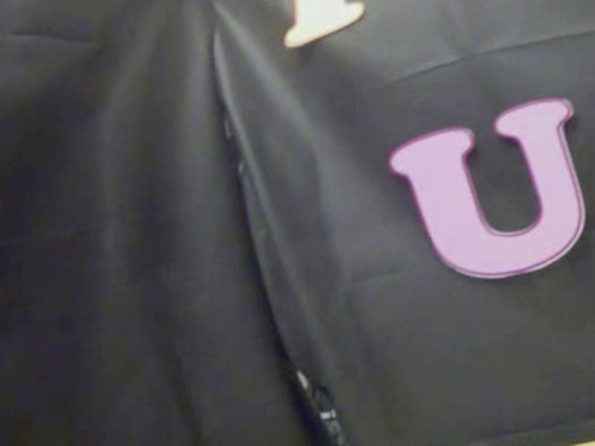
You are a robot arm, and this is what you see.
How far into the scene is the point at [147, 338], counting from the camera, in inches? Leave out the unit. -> 31.0
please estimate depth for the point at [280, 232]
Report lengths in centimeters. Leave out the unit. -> 96.8
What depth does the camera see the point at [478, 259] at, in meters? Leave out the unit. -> 0.794
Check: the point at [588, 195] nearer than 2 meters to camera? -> yes
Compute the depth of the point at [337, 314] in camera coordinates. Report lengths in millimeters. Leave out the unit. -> 919
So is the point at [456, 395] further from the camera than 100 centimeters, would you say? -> no
